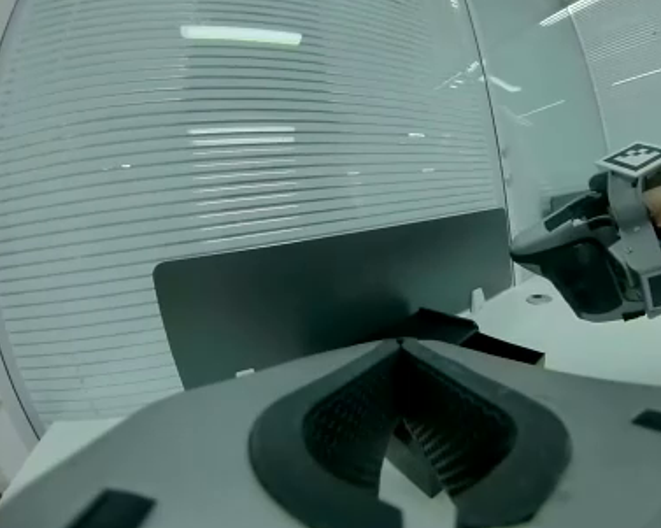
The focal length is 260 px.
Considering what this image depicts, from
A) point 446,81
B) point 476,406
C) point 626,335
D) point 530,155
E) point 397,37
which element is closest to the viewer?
point 476,406

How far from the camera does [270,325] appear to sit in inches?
17.98

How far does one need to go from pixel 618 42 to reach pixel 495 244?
183.5 centimetres

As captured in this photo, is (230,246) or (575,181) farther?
(575,181)

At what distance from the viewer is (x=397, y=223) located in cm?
54.8

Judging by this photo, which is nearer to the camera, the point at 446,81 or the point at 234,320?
the point at 234,320

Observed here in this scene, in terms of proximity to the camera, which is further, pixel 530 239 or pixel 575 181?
pixel 575 181

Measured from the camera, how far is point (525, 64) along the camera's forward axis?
2.159 ft

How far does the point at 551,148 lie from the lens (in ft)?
2.426

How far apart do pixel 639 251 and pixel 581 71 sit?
1.826 meters

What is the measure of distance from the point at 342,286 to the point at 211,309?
22.2 cm

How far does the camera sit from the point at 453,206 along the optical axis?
59.5cm

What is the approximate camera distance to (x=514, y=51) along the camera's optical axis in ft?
2.082

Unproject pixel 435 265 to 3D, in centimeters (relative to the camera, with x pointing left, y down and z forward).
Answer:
(-22.8, 0.9, 55.3)

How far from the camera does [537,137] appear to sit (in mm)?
702

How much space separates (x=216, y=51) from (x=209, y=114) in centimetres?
13.1

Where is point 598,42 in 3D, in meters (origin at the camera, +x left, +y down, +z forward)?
(-1.673, -1.381, 0.754)

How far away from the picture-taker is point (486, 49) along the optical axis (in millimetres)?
586

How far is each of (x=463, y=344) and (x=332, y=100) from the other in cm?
51.5

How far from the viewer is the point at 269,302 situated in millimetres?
451

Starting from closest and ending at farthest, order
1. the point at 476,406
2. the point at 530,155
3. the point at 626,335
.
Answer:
the point at 476,406 < the point at 626,335 < the point at 530,155

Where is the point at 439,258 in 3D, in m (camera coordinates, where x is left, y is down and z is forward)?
(-0.238, -0.007, 0.554)

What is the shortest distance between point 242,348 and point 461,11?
110.2cm
